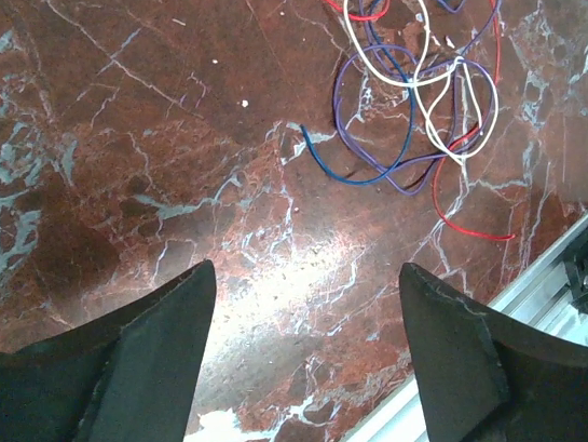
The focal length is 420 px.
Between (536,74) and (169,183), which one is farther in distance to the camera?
(536,74)

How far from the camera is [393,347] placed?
27.6cm

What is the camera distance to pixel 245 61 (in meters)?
0.218

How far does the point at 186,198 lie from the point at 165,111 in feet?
0.137

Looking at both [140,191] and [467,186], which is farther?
[467,186]

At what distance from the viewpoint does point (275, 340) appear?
235 mm

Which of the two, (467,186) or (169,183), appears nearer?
(169,183)

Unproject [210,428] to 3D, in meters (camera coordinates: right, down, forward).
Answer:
(-0.043, 0.107, 0.220)

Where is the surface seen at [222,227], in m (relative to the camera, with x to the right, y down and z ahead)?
(-0.036, 0.003, 0.217)

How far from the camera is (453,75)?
29.0cm

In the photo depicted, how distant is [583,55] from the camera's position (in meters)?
0.367

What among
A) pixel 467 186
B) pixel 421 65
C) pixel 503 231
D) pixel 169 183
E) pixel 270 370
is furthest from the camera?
pixel 503 231

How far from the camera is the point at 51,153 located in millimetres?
180

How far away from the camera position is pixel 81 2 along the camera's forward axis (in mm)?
181

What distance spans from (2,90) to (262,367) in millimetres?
177

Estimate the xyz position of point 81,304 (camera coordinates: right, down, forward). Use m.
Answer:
(-0.094, 0.037, 0.188)

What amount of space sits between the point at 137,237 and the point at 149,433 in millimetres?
122

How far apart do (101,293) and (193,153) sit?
0.252 ft

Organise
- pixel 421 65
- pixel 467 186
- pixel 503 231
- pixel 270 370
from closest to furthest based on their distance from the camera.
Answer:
pixel 270 370, pixel 421 65, pixel 467 186, pixel 503 231

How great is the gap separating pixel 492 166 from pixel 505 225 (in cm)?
4.8

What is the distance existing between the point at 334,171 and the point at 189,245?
0.094 metres

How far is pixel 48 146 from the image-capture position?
179 mm

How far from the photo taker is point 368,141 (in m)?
0.258
